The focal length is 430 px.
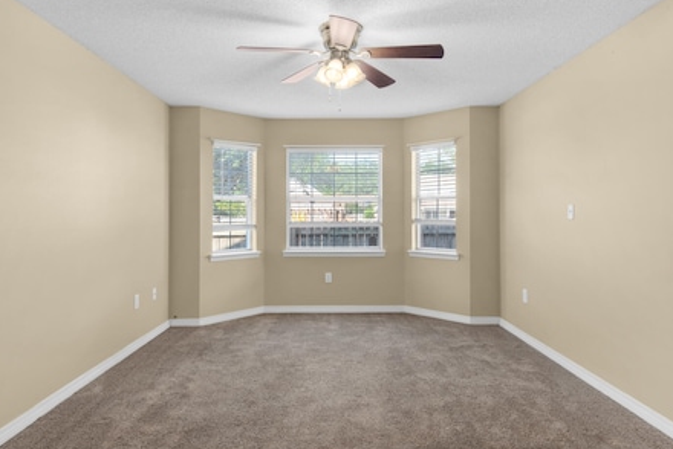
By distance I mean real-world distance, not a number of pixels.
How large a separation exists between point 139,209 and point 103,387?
158 centimetres

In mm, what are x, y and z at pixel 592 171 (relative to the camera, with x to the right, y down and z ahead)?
(1844, -386, 3076)

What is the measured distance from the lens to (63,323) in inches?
115

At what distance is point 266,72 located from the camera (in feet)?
11.6

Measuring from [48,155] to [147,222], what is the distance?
1.53 meters

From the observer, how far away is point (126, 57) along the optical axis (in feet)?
10.6

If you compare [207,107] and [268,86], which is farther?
[207,107]

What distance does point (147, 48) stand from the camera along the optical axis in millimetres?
3040

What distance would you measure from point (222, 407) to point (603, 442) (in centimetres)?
220

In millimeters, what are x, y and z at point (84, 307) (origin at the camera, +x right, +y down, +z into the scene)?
(-1810, 592, 3169)

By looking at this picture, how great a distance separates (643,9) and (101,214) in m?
3.90

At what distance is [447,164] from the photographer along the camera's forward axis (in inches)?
198

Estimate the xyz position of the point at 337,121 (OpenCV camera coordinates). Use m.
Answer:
(0.01, -1.28, 5.27)

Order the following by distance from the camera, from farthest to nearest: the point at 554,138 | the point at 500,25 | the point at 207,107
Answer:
1. the point at 207,107
2. the point at 554,138
3. the point at 500,25

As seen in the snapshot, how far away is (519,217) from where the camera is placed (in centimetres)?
431

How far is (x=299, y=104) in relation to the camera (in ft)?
15.1

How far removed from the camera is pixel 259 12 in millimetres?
2445

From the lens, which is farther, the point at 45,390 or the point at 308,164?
the point at 308,164

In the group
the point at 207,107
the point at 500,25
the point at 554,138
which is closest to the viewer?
the point at 500,25

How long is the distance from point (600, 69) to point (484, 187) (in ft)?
6.41

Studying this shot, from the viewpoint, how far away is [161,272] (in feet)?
14.9

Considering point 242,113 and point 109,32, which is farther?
point 242,113

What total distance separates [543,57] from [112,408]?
12.7 ft
